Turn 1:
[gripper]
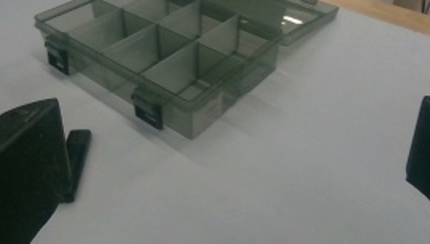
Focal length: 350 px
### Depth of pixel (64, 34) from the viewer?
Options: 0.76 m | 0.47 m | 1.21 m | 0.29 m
0.29 m

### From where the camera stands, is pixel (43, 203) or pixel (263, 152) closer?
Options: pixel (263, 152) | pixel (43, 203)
pixel (43, 203)

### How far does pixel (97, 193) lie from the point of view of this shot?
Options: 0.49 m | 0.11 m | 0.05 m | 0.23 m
0.23 m

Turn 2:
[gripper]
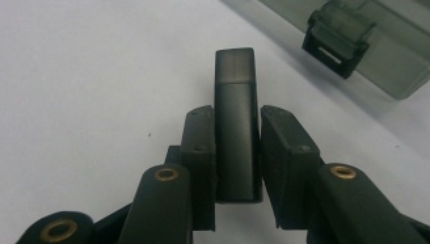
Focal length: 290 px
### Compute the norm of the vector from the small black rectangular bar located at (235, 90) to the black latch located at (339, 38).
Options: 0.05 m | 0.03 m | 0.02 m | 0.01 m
0.05 m

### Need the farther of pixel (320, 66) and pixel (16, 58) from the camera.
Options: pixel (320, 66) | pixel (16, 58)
pixel (16, 58)

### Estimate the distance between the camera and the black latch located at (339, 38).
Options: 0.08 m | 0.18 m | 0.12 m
0.12 m

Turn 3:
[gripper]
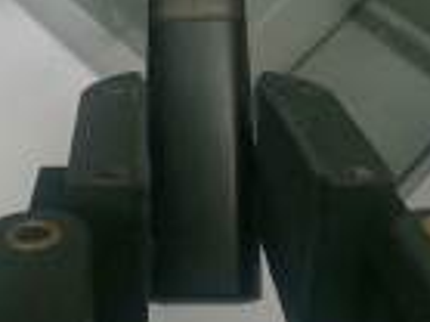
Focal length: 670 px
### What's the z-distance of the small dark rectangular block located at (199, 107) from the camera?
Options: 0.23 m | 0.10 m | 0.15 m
0.10 m

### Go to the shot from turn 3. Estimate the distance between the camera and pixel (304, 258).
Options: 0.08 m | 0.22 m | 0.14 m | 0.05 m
0.08 m

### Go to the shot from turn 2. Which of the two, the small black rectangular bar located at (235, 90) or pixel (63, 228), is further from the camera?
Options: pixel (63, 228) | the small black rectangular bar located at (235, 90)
the small black rectangular bar located at (235, 90)

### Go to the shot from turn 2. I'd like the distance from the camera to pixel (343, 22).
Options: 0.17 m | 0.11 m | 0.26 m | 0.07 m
0.11 m

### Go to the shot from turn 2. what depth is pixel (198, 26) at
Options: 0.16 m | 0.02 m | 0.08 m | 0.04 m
0.16 m

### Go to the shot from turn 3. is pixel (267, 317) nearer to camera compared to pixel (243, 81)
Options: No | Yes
No

